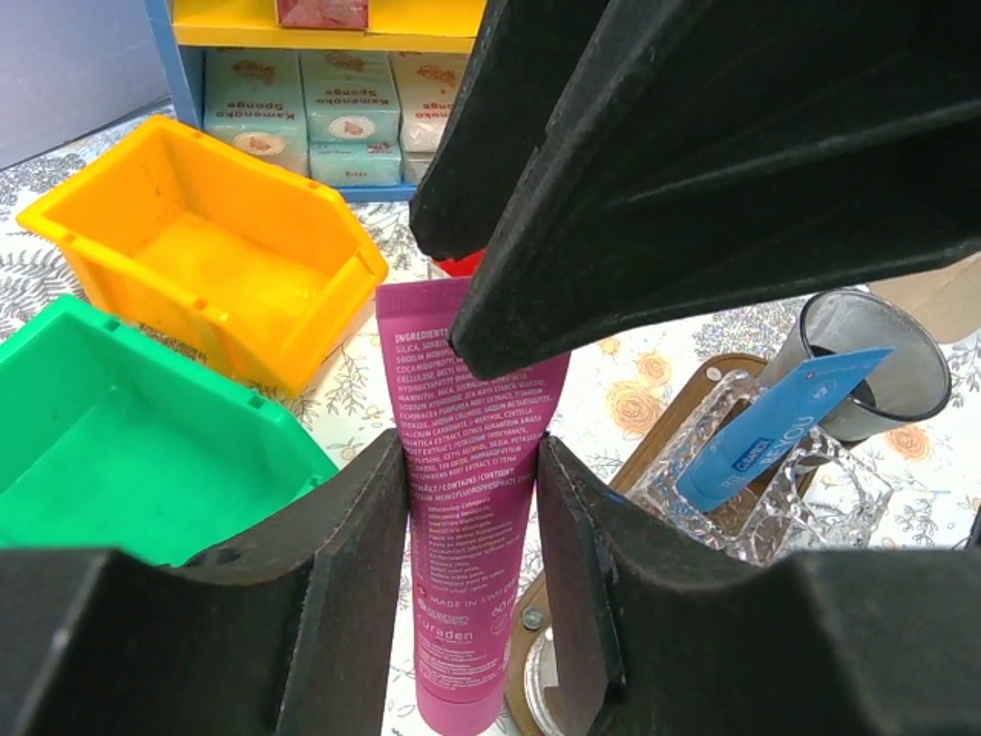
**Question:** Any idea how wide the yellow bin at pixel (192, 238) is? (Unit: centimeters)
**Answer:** 12.6 cm

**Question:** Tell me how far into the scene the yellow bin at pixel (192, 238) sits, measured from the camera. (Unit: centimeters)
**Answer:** 44.2 cm

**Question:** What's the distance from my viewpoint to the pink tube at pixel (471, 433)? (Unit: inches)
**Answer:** 5.1 in

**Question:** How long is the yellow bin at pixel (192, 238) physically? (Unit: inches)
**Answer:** 7.2 in

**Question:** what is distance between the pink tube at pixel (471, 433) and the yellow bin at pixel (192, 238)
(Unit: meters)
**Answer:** 0.394 m

